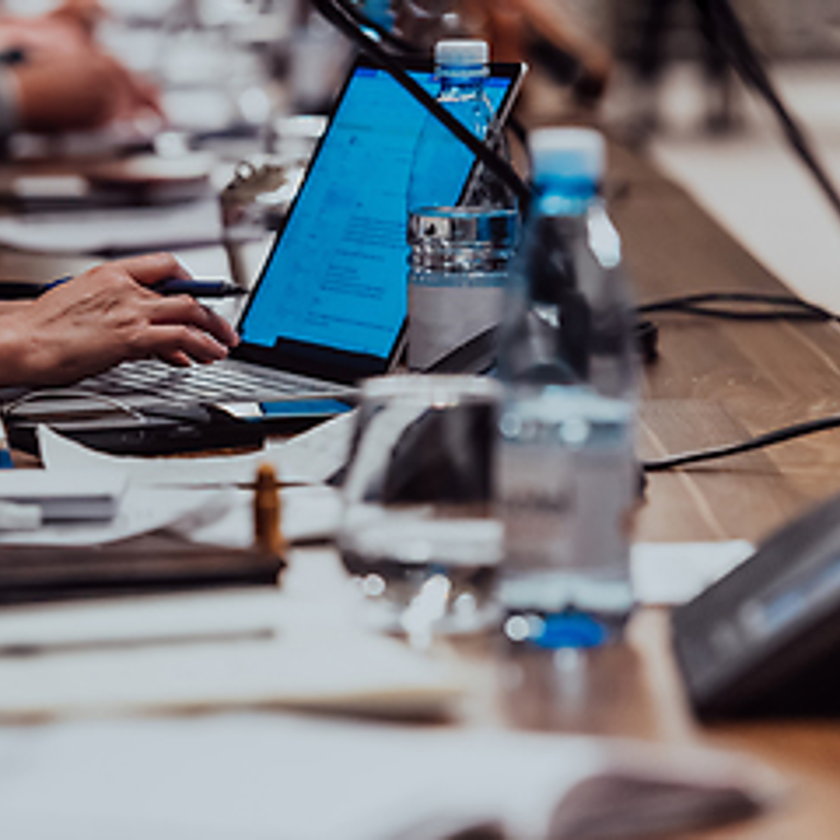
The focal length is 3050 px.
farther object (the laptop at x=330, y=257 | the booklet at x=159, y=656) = The laptop.
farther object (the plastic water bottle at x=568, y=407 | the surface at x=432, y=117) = The surface at x=432, y=117.
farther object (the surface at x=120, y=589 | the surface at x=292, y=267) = The surface at x=292, y=267.
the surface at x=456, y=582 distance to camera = 1.3 meters.
